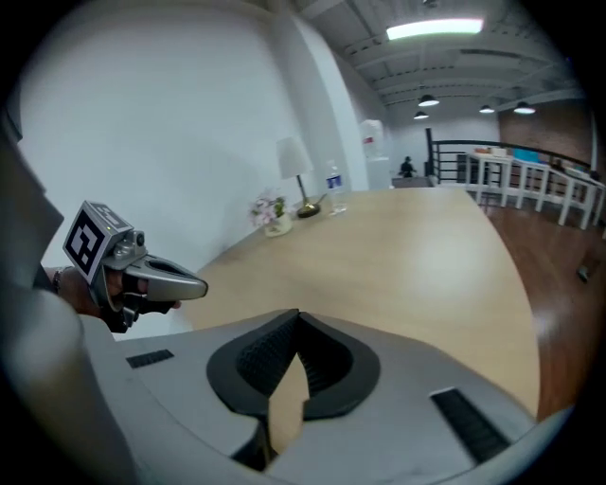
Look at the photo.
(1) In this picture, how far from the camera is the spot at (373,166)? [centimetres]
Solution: Roughly 157.1 cm.
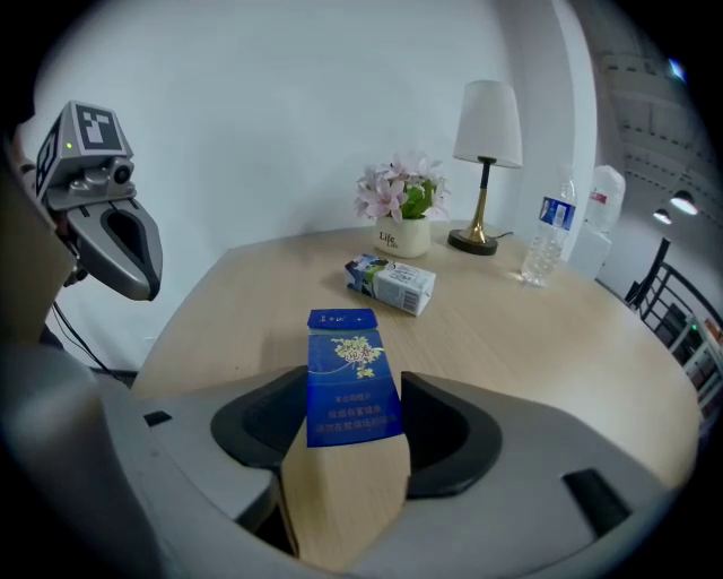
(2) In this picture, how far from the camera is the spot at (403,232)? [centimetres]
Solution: Roughly 32.9 cm.
